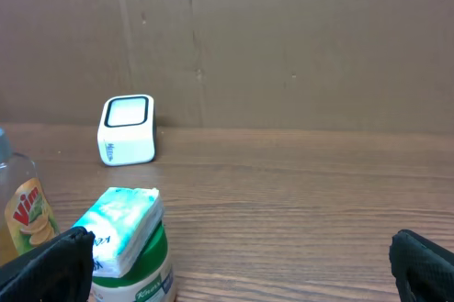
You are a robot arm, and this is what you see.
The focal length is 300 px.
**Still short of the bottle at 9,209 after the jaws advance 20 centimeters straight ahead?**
No

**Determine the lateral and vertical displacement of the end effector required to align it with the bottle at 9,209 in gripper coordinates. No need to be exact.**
Left: 21 centimeters; down: 9 centimeters

